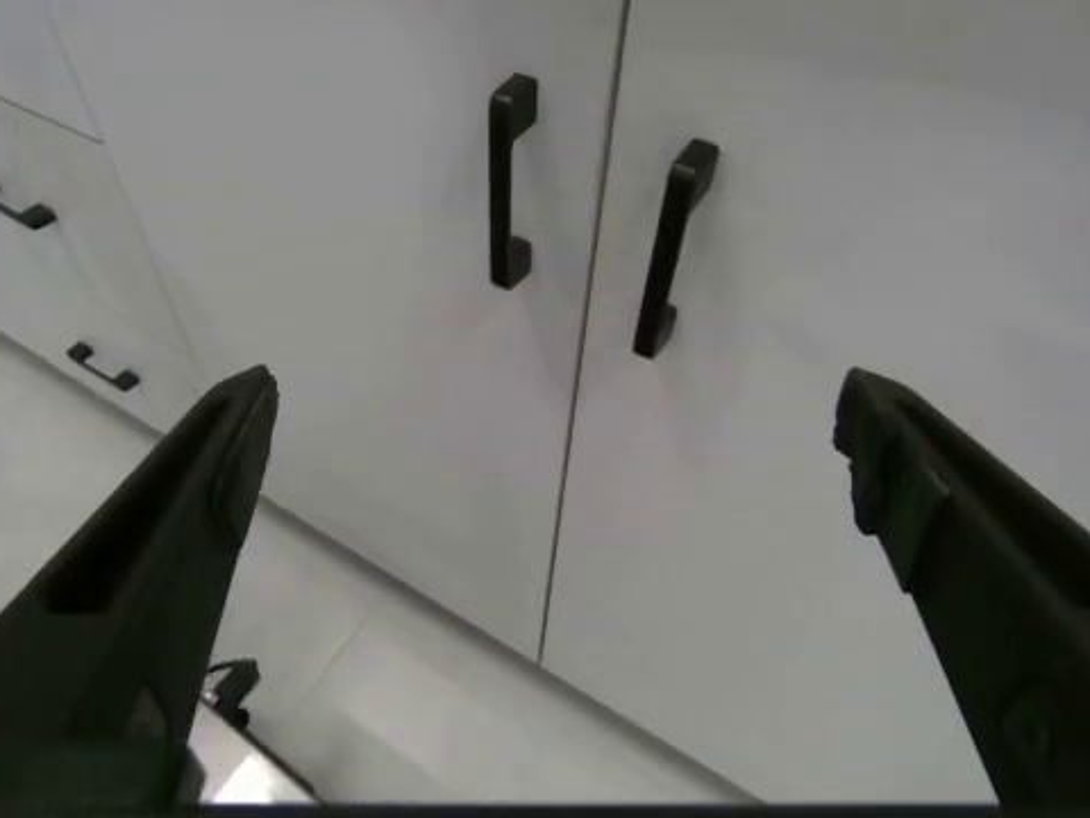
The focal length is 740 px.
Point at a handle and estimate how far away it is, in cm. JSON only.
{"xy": [691, 171], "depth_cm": 27.0}
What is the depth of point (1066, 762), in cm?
7.1
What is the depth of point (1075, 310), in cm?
23.6
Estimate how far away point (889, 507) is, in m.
0.108
